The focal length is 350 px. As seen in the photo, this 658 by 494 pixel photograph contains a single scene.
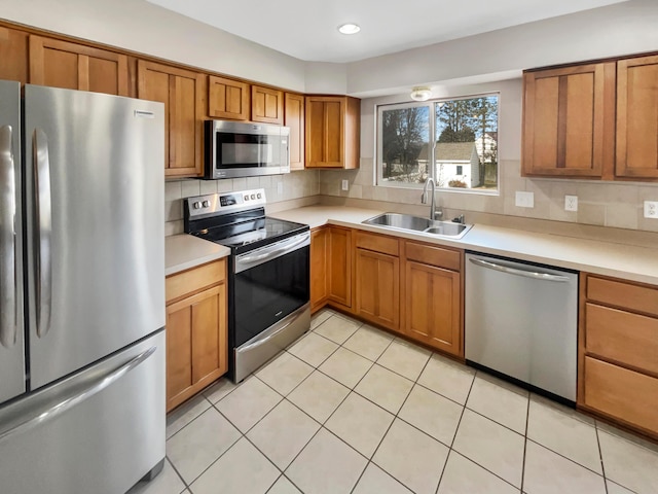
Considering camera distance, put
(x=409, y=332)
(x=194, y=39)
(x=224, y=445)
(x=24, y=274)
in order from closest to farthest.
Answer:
(x=24, y=274) < (x=224, y=445) < (x=194, y=39) < (x=409, y=332)

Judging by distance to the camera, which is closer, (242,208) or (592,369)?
(592,369)

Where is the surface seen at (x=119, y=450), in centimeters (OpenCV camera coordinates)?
(-83, 80, 137)

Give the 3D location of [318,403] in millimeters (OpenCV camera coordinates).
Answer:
(-64, 935, 2059)

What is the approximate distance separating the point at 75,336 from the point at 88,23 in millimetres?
1473

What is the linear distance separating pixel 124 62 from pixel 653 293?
292 cm

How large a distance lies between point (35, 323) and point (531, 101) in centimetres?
279

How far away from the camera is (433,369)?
240 centimetres

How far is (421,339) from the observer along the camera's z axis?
8.65ft

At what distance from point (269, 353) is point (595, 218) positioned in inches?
95.5

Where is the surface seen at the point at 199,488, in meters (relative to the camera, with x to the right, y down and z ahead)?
(-0.57, 1.06, 1.52)

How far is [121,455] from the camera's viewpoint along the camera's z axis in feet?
4.51

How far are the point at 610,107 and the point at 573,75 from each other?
0.29m

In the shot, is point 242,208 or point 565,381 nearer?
point 565,381

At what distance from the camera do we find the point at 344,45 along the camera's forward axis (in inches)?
105

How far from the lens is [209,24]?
2.20 m

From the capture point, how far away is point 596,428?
1867 millimetres

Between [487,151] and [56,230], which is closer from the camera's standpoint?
[56,230]

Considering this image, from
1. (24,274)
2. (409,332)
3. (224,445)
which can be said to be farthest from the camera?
(409,332)

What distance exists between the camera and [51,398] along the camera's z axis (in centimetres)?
116

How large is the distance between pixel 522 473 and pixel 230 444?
1407 mm

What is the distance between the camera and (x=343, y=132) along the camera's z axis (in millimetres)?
3252

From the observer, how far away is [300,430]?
1856mm
